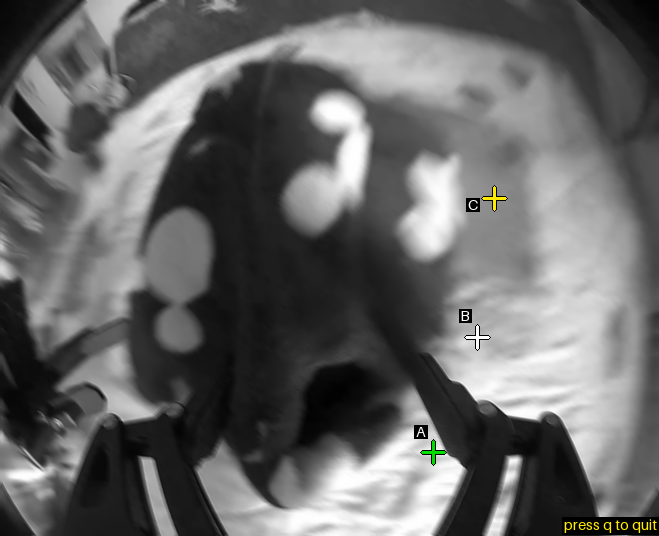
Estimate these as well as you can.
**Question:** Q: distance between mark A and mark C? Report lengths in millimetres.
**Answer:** 217 mm

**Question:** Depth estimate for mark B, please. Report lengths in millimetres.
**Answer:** 170 mm

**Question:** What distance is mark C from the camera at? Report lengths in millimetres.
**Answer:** 185 mm

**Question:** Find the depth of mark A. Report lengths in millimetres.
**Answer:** 148 mm

